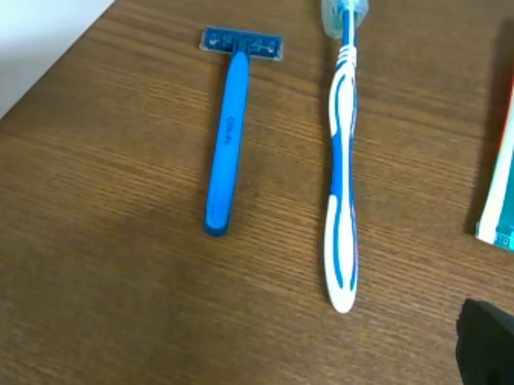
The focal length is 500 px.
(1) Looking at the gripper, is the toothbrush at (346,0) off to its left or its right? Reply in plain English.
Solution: Right!
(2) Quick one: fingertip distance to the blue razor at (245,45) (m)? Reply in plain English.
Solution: My estimate: 0.191 meters.
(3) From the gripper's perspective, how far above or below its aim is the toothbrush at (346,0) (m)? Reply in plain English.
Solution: I'd say 0.035 meters up.
